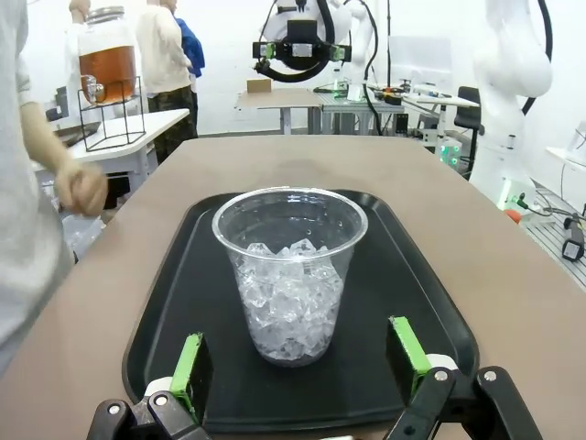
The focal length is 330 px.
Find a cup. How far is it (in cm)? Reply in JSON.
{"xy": [289, 275], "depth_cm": 18.2}
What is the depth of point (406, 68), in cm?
228.3
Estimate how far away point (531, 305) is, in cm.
28.3
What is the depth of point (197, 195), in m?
0.492
